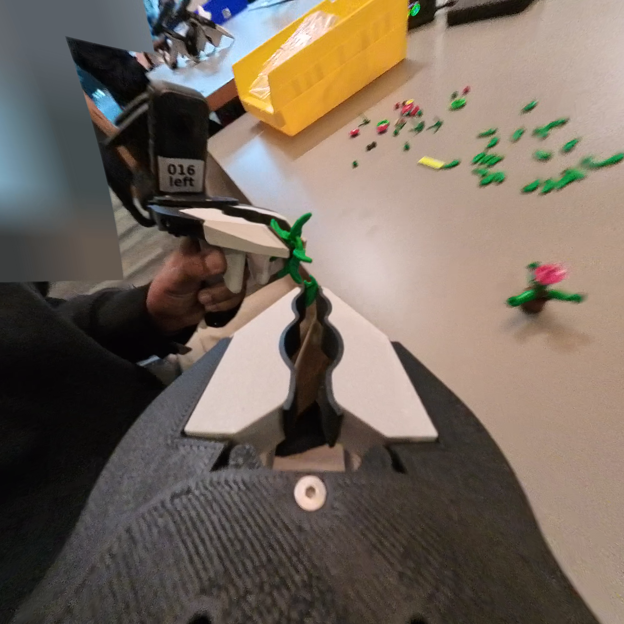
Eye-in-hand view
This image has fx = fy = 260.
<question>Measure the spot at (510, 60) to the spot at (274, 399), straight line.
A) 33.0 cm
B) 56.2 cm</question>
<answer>B</answer>
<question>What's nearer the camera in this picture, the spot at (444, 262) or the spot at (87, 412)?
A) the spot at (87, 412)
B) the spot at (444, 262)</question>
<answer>A</answer>
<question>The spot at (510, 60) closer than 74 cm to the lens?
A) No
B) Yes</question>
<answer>B</answer>
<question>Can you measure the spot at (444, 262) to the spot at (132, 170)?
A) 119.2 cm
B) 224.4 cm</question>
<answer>A</answer>
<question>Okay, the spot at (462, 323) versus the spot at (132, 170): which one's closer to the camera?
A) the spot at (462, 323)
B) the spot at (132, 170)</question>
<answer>A</answer>
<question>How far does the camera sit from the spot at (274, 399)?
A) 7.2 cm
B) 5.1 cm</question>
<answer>A</answer>
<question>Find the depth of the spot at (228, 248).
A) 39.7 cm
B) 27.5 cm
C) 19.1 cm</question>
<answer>C</answer>
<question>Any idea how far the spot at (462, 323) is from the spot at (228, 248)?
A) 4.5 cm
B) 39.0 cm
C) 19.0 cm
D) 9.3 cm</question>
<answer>C</answer>
